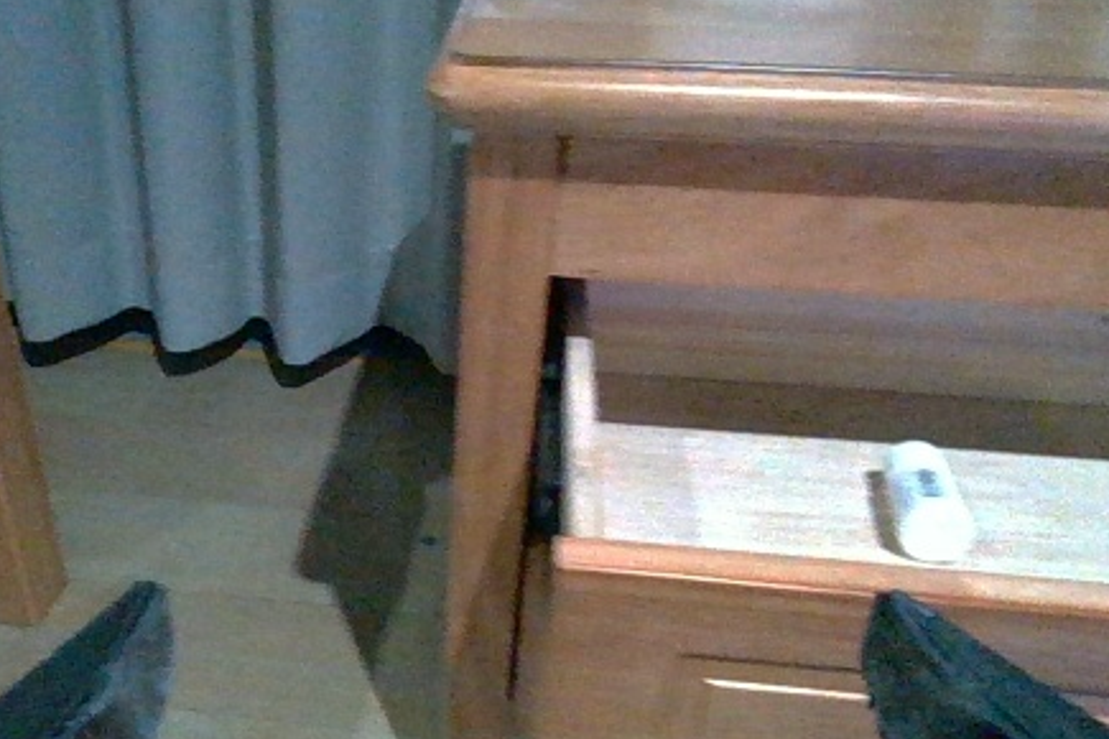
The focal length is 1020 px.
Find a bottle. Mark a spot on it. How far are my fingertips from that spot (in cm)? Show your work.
Where the fingertips would meet: at (509, 626), depth ≈ 10.2 cm
Bottle: at (929, 500), depth ≈ 46.5 cm
Ahead = object depth − fingertip depth = 46.5 − 10.2 = 36.3 cm
Right of the fingertips ≈ 22.5 cm
Down from the fingertips ≈ 1.9 cm
Total distance = √(ahead² + right² + down²) = √(36.3² + 22.5² + 1.9²) = 42.7 cm
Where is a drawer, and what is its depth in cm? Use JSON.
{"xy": [829, 681], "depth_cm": 33.4}
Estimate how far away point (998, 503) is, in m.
0.476
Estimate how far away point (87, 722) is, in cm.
8.0
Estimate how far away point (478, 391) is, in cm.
47.9
